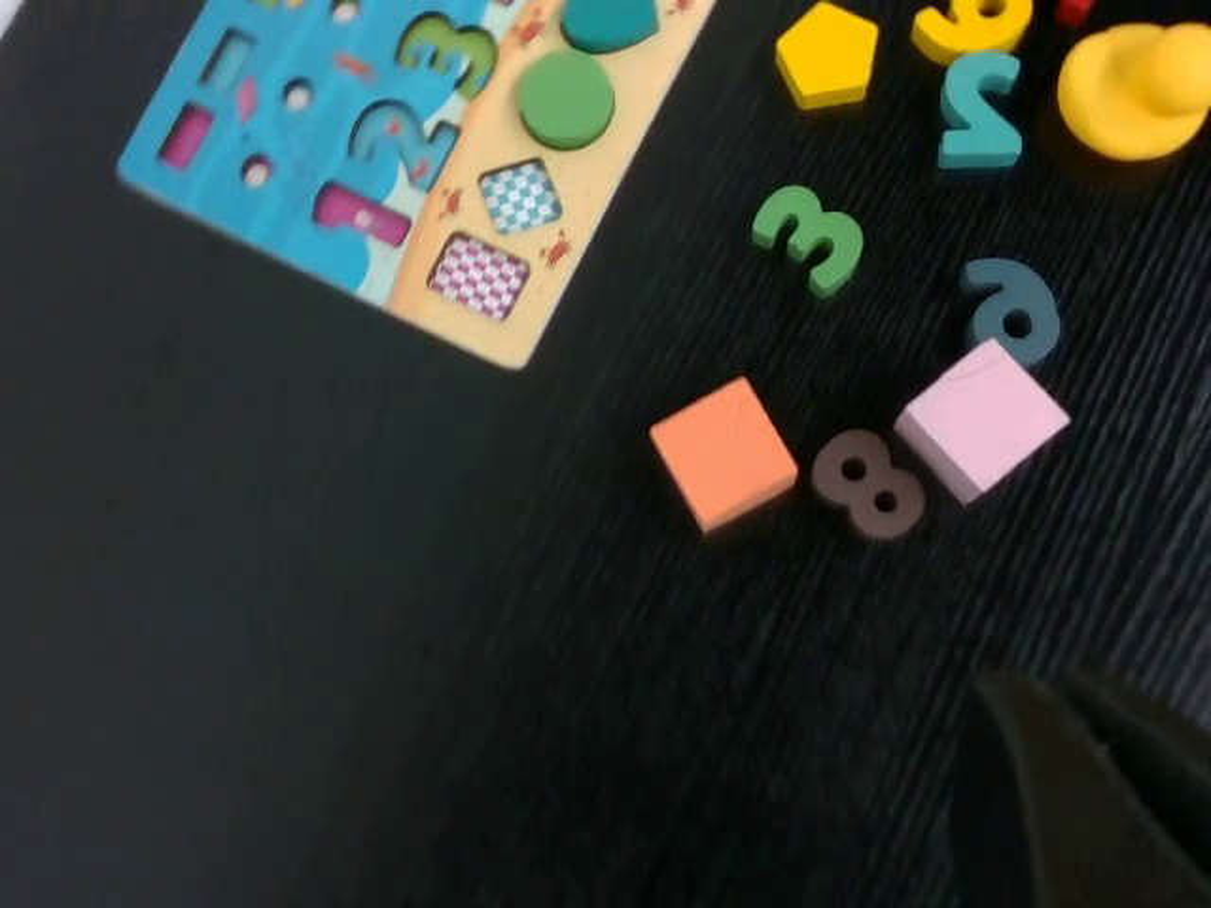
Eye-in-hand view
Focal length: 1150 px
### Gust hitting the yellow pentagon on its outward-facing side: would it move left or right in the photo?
Left

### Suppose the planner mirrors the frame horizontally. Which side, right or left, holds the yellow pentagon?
Left

